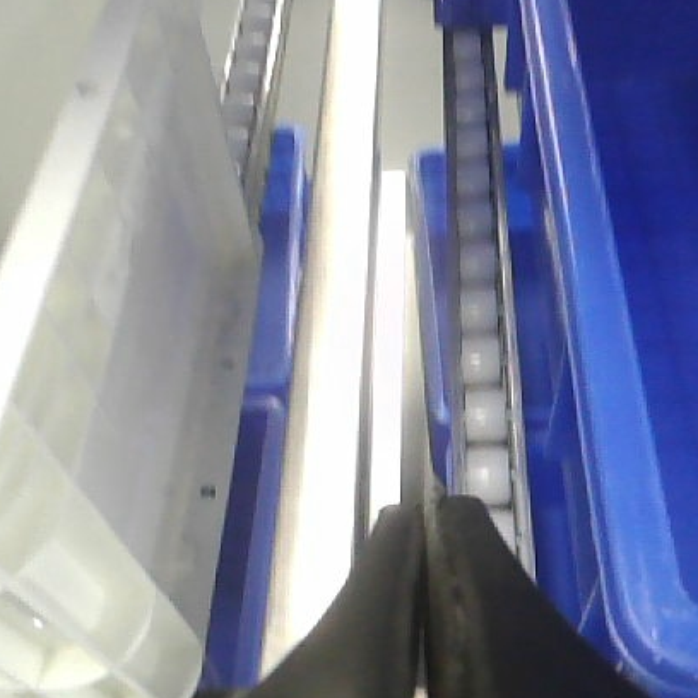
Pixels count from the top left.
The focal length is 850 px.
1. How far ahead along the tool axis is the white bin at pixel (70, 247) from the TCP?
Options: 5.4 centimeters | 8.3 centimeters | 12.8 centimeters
12.8 centimeters
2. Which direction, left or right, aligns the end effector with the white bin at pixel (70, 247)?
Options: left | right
left
